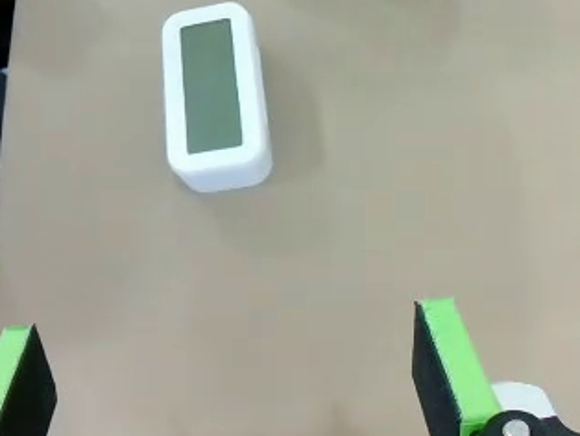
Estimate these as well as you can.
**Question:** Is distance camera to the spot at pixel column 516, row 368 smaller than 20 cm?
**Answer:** nope

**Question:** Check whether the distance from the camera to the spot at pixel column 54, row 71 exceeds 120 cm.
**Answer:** nope

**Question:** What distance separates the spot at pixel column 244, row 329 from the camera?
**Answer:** 46.8 cm

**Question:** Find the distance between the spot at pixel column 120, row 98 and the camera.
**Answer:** 53.4 cm

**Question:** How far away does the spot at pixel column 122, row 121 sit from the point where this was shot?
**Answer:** 52.8 cm

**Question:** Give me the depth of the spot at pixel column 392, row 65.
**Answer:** 51.5 cm

